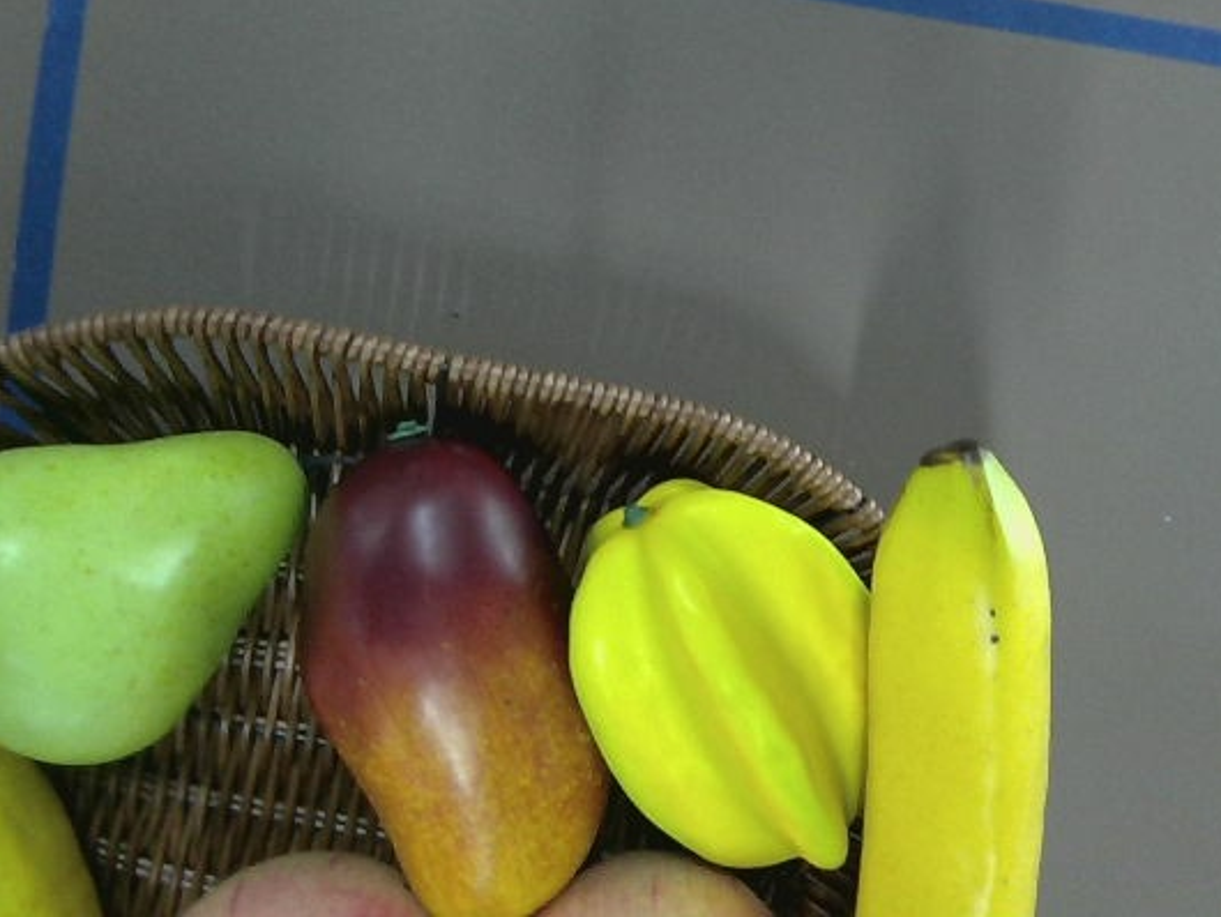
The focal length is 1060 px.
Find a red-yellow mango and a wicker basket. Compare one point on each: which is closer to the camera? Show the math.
Red-yellow mango: at (441, 678), depth ≈ 23.1 cm
Wicker basket: at (501, 415), depth ≈ 26.1 cm
Depths: 23.1 < 26.1
Answer: red-yellow mango
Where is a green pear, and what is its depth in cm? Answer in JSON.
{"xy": [86, 584], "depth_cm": 22.1}
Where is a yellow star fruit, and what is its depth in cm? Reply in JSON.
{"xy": [717, 678], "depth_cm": 23.1}
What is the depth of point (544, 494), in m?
0.29
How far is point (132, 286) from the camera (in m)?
0.29
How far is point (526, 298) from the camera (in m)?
0.30
